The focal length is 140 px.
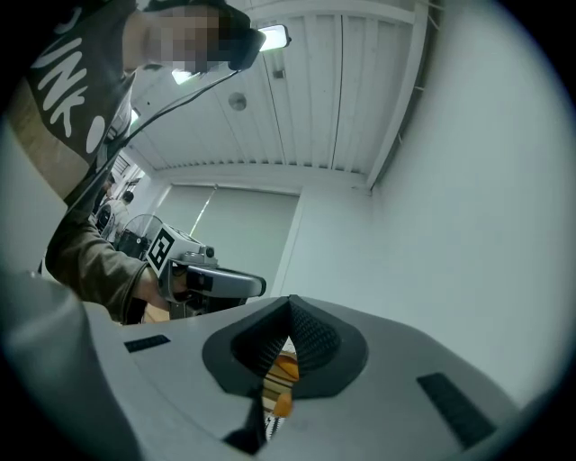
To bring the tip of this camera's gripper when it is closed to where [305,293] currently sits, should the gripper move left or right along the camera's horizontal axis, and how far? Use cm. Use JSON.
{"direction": "right", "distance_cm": 18.1}

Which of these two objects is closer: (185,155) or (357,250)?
(357,250)

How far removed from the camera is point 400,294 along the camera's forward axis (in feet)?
2.688

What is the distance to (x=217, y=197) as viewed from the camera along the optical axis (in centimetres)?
222.7

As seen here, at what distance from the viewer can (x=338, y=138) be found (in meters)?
1.416

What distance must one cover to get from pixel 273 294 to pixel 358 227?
4.127 ft

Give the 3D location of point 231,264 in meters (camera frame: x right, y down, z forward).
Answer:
(-0.743, 0.468, 1.671)

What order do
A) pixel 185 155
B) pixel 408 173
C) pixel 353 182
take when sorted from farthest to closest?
pixel 185 155 → pixel 353 182 → pixel 408 173

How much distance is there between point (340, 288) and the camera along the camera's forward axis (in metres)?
1.289

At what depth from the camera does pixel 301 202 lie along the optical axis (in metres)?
1.789

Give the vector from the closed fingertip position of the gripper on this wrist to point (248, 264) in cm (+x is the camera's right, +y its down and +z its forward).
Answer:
(-49.2, 39.7, 153.3)

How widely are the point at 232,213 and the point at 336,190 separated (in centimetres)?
158.3

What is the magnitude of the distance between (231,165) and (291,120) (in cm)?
136.4

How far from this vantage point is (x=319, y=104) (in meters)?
1.127

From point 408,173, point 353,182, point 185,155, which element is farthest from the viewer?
point 185,155

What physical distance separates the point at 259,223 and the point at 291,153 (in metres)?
1.109

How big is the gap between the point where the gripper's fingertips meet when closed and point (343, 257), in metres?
1.474

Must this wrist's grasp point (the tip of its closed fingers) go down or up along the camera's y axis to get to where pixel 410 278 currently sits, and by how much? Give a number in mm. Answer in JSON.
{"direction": "down", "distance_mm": 314}

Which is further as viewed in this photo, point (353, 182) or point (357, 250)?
point (353, 182)

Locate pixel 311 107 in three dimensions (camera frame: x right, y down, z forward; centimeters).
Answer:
(25.1, -130.7, 117.3)

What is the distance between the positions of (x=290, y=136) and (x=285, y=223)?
1158 mm

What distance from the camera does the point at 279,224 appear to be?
1827 mm

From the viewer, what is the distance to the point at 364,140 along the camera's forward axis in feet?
4.339

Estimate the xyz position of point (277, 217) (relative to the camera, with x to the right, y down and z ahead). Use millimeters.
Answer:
(-153, -154, 1884)

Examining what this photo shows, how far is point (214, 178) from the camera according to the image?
2.236 metres

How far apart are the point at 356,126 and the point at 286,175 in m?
1.144

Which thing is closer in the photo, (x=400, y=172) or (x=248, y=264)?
(x=400, y=172)
